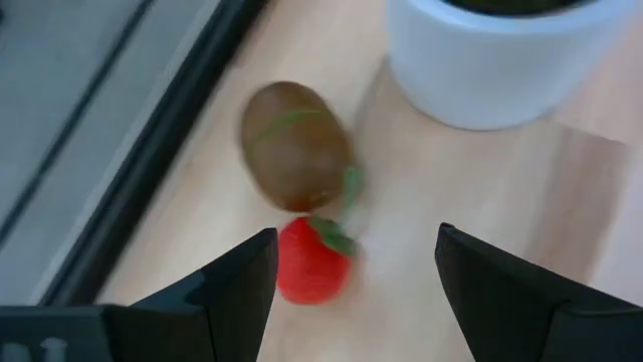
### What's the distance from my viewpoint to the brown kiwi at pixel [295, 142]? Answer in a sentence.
The depth is 0.141m.

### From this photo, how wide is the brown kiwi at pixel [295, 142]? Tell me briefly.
Roughly 0.046m.

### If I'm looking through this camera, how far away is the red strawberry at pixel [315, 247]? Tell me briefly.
Estimated at 0.141m.

